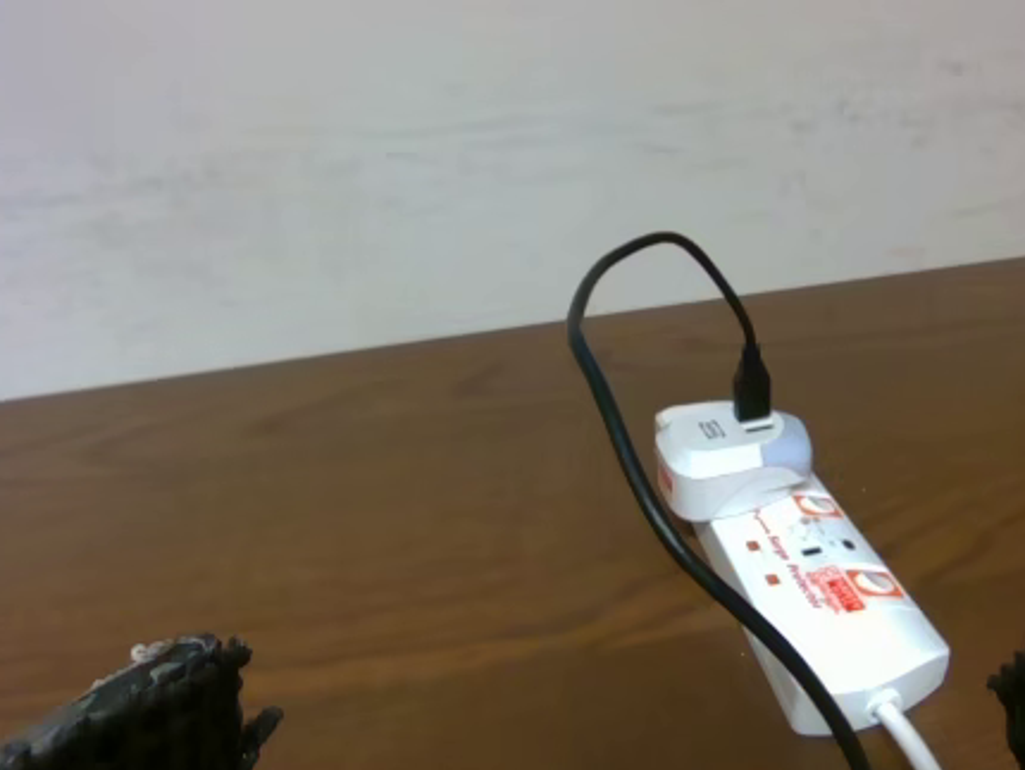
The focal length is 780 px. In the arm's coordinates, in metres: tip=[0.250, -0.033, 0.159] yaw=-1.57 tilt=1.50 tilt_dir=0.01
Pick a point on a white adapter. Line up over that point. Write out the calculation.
White adapter: pixel (716, 449)
Spot straight below the gripper: below the picture
Gap right in the picture ≈ 0.037 m
Gap up in the picture ≈ 0.228 m
Picture right, in the arm's axes = (cos(yaw), sin(yaw)) = (cos(-1.57), sin(-1.57)) = (0.001, -1.000)
Picture up, in the arm's axes = (-sin(yaw), cos(yaw)) = (1.000, 0.001)
Move = gap right * picture right + gap up * picture up = 0.037 * (0.001, -1.000) + 0.228 * (1.000, 0.001) = (0.228, -0.037) m
New position = tip + move = (0.250, -0.033) + (0.228, -0.037) = (0.478, -0.070) m
Length of the move = sqrt(0.228^2 + (-0.037)^2) = 0.231 m
Lined up before the move (within 0.02 m)? 0.231 >= 0.02, so no
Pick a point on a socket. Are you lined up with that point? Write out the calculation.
Socket: pixel (835, 594)
Spot straight below the gripper: below the picture
Gap right in the picture ≈ 0.077 m
Gap up in the picture ≈ 0.170 m
Picture right, in the arm's axes = (cos(yaw), sin(yaw)) = (cos(-1.57), sin(-1.57)) = (0.001, -1.000)
Picture up, in the arm's axes = (-sin(yaw), cos(yaw)) = (1.000, 0.001)
Move = gap right * picture right + gap up * picture up = 0.077 * (0.001, -1.000) + 0.170 * (1.000, 0.001) = (0.170, -0.077) m
New position = tip + move = (0.250, -0.033) + (0.170, -0.077) = (0.420, -0.110) m
Length of the move = sqrt(0.170^2 + (-0.077)^2) = 0.187 m
Lined up (within 0.02 m)? 0.187 >= 0.02, so no
